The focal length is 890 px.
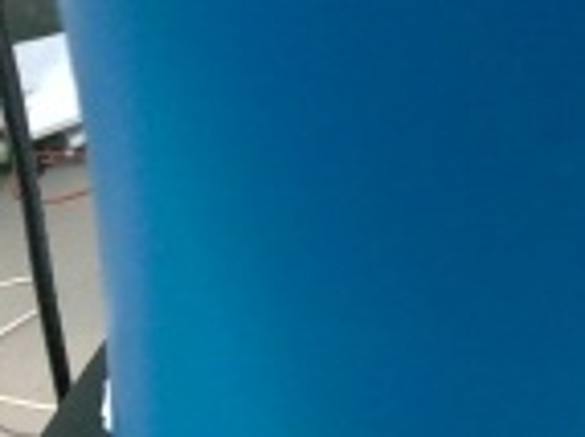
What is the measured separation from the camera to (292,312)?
4.9 centimetres

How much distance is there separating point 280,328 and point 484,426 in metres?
0.013

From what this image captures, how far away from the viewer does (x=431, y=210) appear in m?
0.045

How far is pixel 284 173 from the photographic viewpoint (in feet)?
0.155

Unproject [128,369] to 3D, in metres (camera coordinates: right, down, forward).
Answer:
(-0.011, 0.010, 0.060)

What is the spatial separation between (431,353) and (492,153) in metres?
0.011

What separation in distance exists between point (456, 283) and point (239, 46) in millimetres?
16

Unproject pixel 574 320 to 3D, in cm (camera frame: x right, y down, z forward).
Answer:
(1.5, 0.5, 4.6)

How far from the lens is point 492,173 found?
44mm

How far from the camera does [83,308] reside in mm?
1884

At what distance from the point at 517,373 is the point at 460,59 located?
0.055 feet

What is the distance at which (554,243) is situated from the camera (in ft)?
0.147

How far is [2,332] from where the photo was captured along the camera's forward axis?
5.926 ft

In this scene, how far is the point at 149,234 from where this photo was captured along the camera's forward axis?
2.12 inches

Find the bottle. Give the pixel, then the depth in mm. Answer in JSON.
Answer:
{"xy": [501, 308], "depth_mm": 46}
